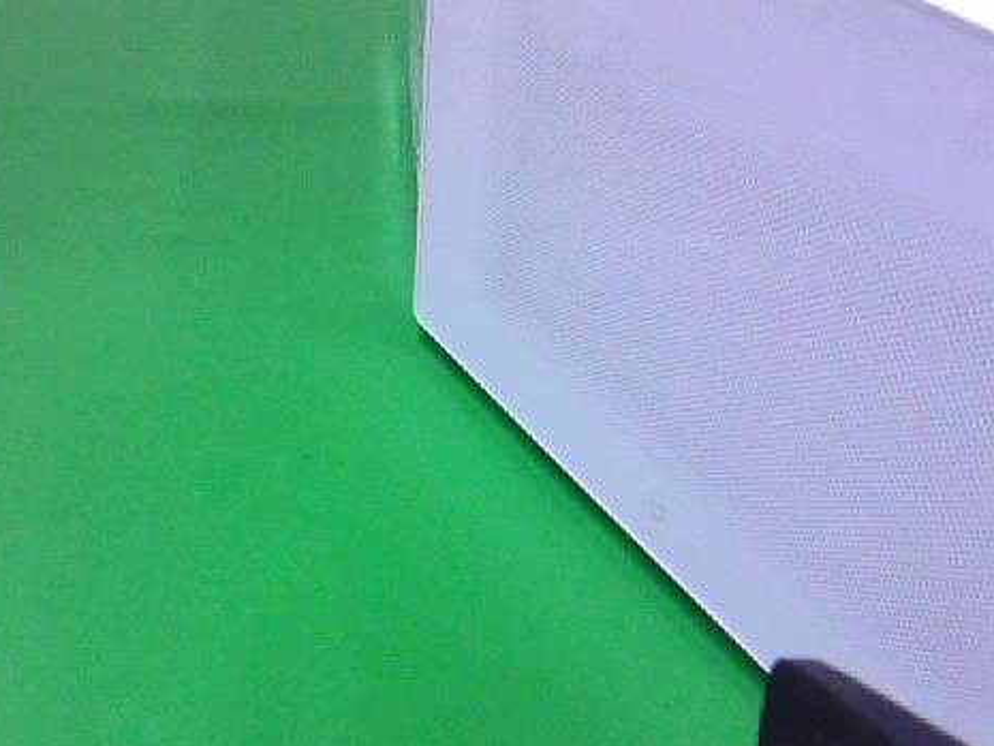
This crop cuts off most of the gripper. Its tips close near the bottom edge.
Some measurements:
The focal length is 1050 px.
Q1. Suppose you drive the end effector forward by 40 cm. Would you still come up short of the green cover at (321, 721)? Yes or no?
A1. No.

